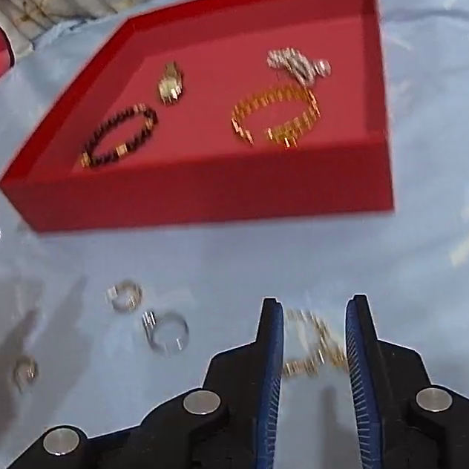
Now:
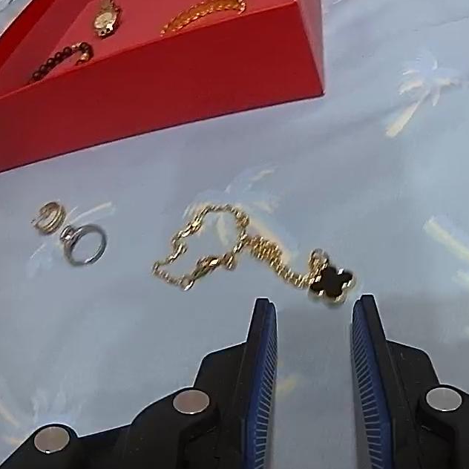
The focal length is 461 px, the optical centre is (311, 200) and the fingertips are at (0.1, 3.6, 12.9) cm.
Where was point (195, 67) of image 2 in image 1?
[280, 178]
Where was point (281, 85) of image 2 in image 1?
[354, 198]
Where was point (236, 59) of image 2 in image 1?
[320, 177]
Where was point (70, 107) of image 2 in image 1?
[146, 192]
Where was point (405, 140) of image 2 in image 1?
[466, 269]
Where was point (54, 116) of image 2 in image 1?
[129, 197]
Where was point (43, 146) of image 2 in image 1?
[112, 219]
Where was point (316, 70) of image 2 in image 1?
[388, 188]
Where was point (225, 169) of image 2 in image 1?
[302, 277]
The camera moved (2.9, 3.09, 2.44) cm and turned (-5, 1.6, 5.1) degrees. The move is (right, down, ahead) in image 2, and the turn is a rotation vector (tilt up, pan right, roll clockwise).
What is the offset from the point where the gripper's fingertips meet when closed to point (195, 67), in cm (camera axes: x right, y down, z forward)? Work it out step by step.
Match in image 1: (280, 178)
Lens distortion: too large to triangulate
Depth ≈ 19.2 cm
Right of the camera ≈ -5.1 cm
Down from the camera ≈ -5.9 cm
From the fingertips = (right, down, depth) − fingertips = (-5.1, -5.9, 19.2) − (0.1, 3.6, 12.9) = (-5.2, -9.5, 6.3) cm
Would closing now pinch that exact spot? no
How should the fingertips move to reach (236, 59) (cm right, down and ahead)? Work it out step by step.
Match in image 1: (320, 177)
Lens distortion: too large to triangulate
Depth ≈ 18.9 cm
Right of the camera ≈ -3.2 cm
Down from the camera ≈ -6.0 cm
From the fingertips = (right, down, depth) − fingertips = (-3.2, -6.0, 18.9) − (0.1, 3.6, 12.9) = (-3.3, -9.6, 6.0) cm
Would closing now pinch that exact spot? no
